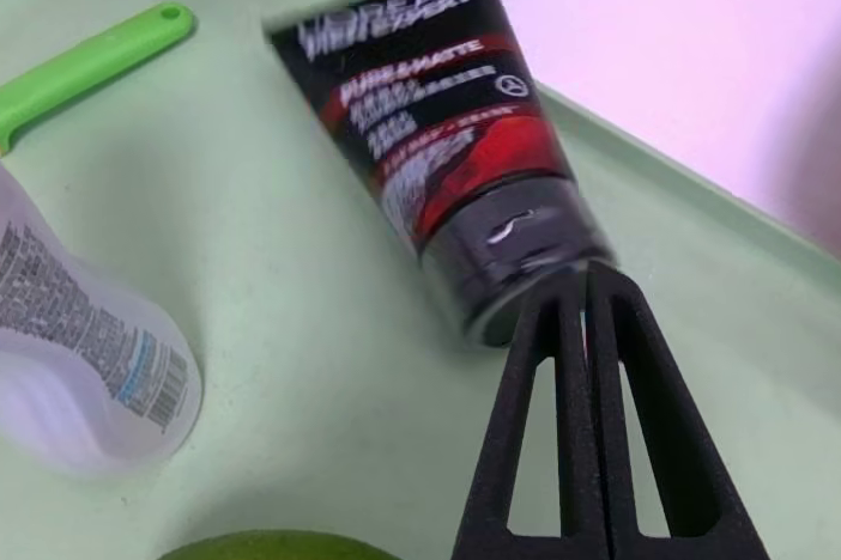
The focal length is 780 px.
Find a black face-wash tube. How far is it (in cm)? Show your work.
Pixel: (403, 60)
Endpoints: (374, 194), (536, 93)
Span in pixels = √((536 − 374)² + (194 − 93)²) = 191 px
True span ≈ 5.2 cm
Depth = focal length × true span / span in pixels = 780 × 5.2 / 191 = 21.2 cm
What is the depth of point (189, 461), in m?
0.216
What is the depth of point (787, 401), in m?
0.229
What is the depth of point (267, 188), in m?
0.250
